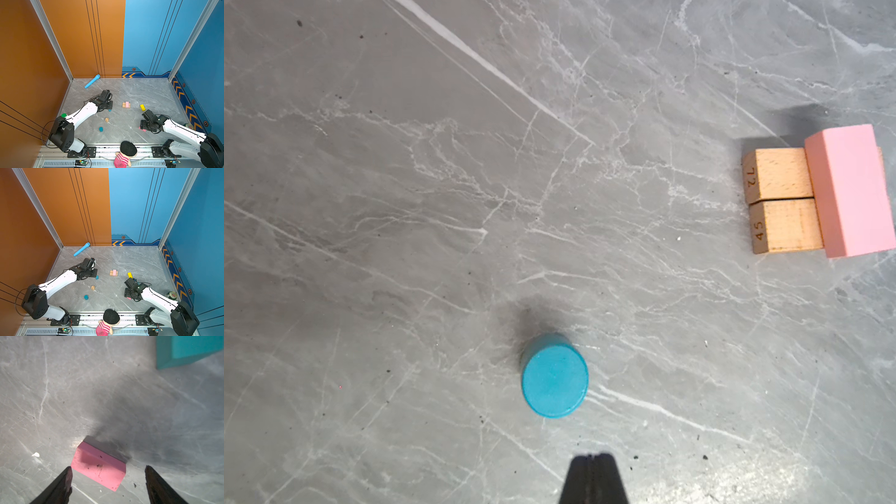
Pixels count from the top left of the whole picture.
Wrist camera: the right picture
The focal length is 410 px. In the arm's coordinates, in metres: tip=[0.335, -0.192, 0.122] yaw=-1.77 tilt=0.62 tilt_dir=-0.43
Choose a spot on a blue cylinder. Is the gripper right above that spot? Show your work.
Blue cylinder: pixel (554, 376)
Where the gripper would land: (558, 401)
Offset right in the image ≈ -0.002 m
Offset up in the image ≈ 0.010 m
Image right, in the arm's axes = (cos(yaw), sin(yaw)) = (cos(-1.77), sin(-1.77)) = (-0.198, -0.980)
Image up, in the arm's axes = (-sin(yaw), cos(yaw)) = (0.980, -0.198)
Move = offset right × image right + offset up × image up = -0.002 × (-0.198, -0.980) + 0.010 × (0.980, -0.198) = (0.010, 0.000) m
New position = tip + move = (0.335, -0.192) + (0.010, 0.000) = (0.345, -0.192) m
Length of the move = √(0.010² + 0.000²) = 0.010 m
Lined up (within 0.02 m)? 0.010 < 0.02, so yes
